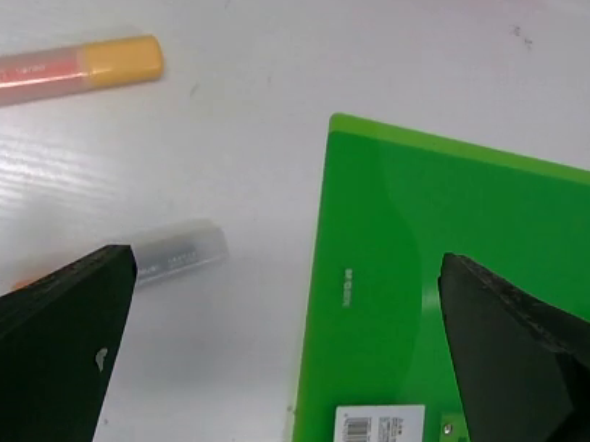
Depth of pixel (273, 238) from the viewer? Roughly is fine. Reply in plain English.
=> It's 0.36 meters away.
From where this photo was taken, how far away is pixel (544, 100)? Roughly is fine. Reply in plain English.
=> Maybe 0.46 meters.
Depth reading at pixel (174, 221)? Roughly is fine. Reply in plain English.
=> 0.34 meters or so.
Depth of pixel (170, 400) from the viewer? Roughly is fine. Reply in plain English.
=> About 0.34 meters from the camera.
depth of pixel (493, 247)
Roughly is fine. Reply in plain English.
=> It's 0.44 meters away.
i need the depth for pixel (338, 194)
Roughly is fine. Reply in plain English.
=> 0.38 meters.
